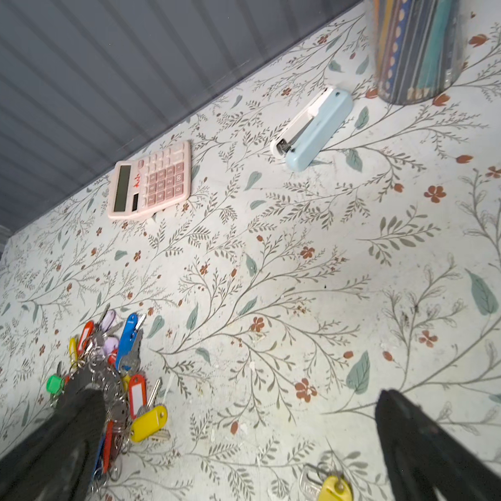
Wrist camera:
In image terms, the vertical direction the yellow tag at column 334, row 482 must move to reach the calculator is up.
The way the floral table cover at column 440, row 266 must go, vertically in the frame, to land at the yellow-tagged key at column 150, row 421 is down.
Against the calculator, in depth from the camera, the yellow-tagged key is closer.
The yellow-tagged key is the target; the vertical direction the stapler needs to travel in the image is down.
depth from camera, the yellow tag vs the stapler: closer
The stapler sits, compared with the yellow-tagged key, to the right in the photo.
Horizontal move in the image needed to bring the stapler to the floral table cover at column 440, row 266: right.
